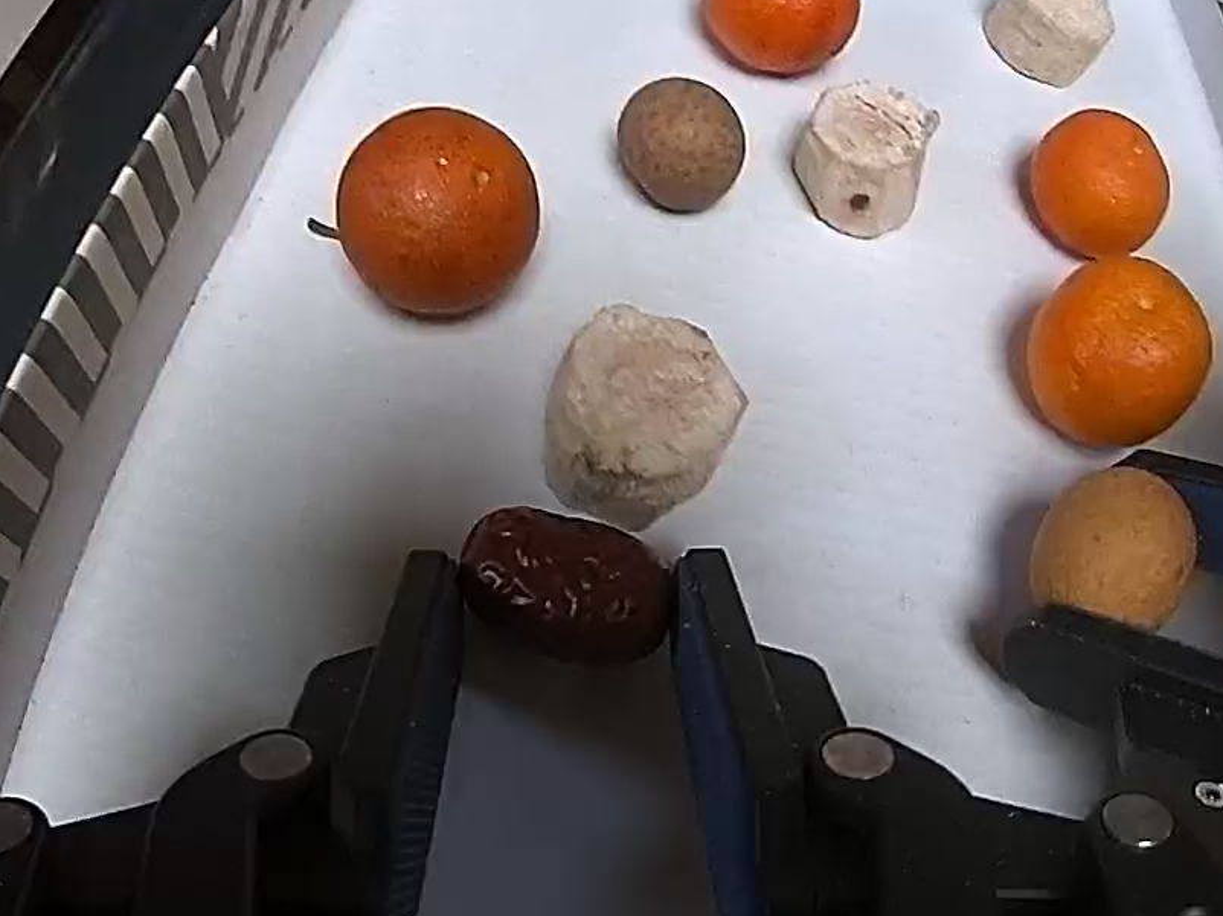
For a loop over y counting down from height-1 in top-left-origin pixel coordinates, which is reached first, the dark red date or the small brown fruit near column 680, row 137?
the dark red date

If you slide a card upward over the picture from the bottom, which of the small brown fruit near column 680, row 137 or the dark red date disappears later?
the small brown fruit

